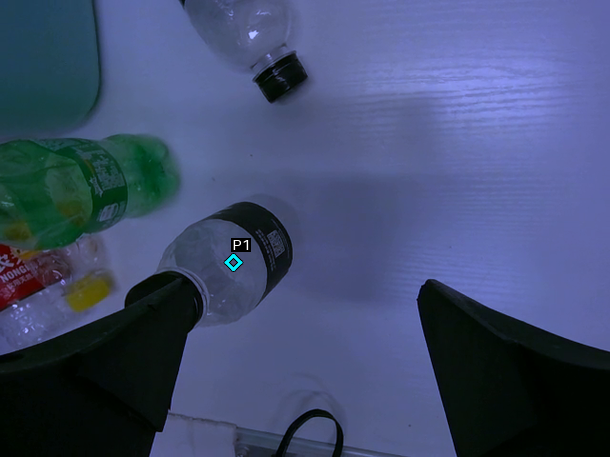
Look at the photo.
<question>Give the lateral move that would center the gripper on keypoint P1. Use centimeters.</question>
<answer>I'd say 3.7 cm to the left.</answer>
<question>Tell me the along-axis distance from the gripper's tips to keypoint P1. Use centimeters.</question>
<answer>That'd be 3.5 cm.</answer>
